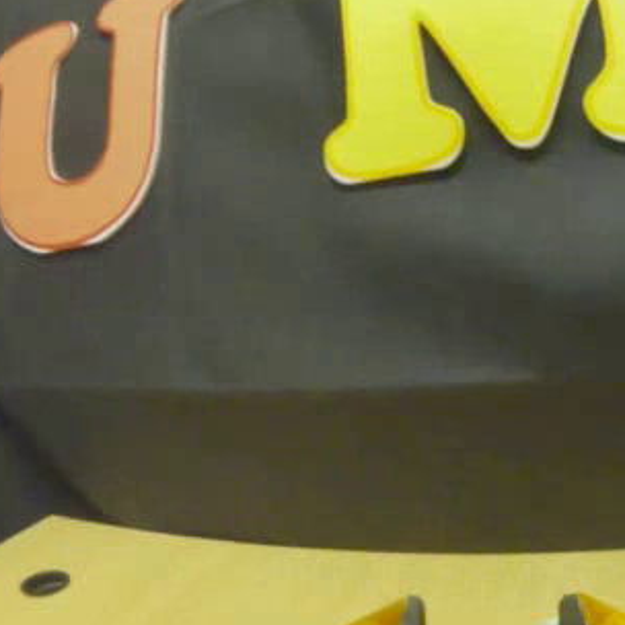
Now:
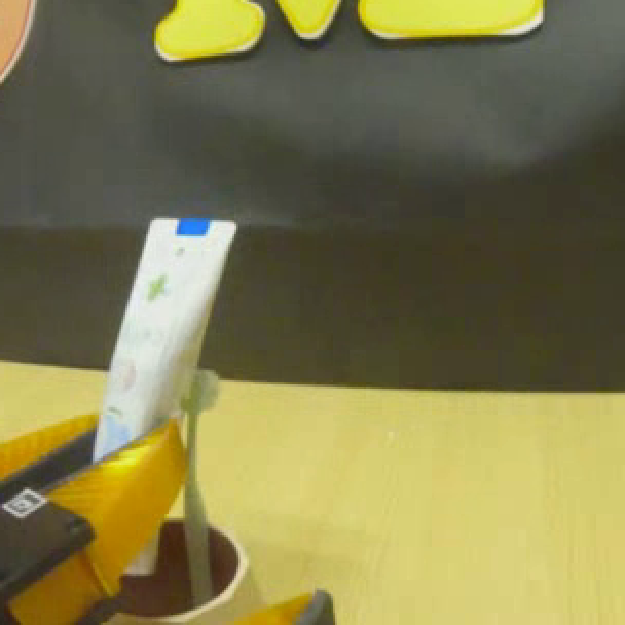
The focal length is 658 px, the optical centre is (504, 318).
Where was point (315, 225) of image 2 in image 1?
[563, 375]
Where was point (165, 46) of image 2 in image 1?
[338, 164]
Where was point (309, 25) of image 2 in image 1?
[524, 130]
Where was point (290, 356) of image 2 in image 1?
[535, 524]
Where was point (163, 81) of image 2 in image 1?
[340, 208]
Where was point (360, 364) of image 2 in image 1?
[620, 525]
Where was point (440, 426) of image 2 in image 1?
out of view
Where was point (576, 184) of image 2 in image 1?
out of view
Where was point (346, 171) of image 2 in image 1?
[599, 305]
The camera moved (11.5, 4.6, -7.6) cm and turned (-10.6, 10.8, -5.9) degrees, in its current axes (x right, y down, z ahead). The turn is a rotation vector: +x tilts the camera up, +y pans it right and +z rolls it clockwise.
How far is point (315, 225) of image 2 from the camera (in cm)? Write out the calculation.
In image 1: (563, 375)
Lens distortion: too large to triangulate
Depth by eye ≈ 53.6 cm
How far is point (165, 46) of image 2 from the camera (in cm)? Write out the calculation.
In image 1: (338, 164)
Lens distortion: too large to triangulate
Depth by eye ≈ 48.2 cm
